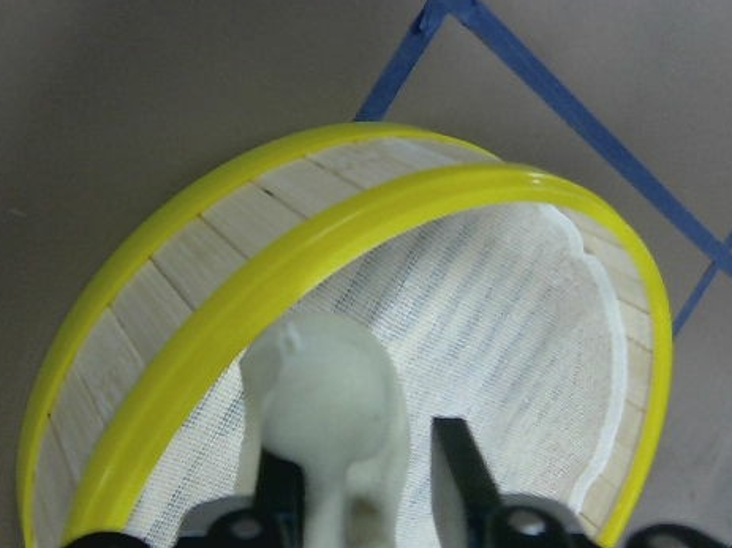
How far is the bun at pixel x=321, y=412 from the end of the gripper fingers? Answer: Approximately 2.1 centimeters.
